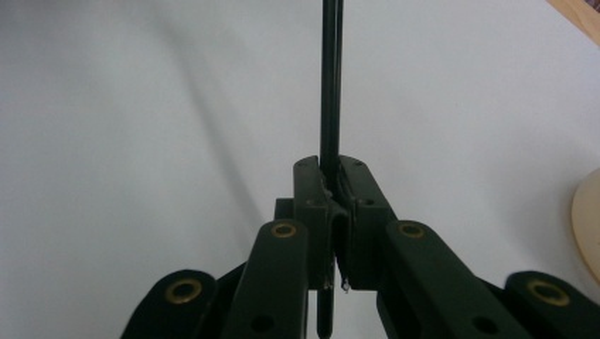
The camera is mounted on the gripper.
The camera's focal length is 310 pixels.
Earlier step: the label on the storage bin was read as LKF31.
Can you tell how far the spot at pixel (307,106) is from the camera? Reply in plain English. The spot at pixel (307,106) appears at a camera distance of 20.1 centimetres.
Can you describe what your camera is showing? My dark gripper is holding a thin black rod-like object above a plain pale surface, with a cream-coloured rounded object partly in view at the right edge.
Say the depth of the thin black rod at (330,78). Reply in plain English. The distance between the camera and the thin black rod at (330,78) comes out to 9.7 centimetres.
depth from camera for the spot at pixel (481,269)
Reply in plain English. Seen from the camera, the spot at pixel (481,269) lies at a depth of 16.8 centimetres.
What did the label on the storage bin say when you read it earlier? It said LKF31.
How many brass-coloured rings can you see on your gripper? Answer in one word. Four
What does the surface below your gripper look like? It is a plain, smooth, whitish-grey surface.
